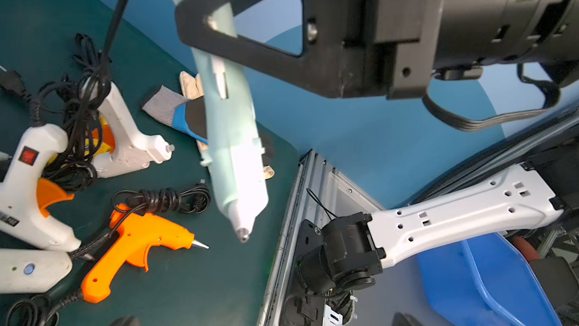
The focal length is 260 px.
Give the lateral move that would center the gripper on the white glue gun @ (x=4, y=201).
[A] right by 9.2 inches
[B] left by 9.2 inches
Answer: B
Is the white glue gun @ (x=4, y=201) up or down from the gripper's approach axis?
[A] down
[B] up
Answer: A
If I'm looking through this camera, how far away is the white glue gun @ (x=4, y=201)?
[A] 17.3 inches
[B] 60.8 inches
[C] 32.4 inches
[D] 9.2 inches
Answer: D
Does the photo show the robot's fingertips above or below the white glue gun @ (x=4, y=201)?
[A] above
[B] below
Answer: B
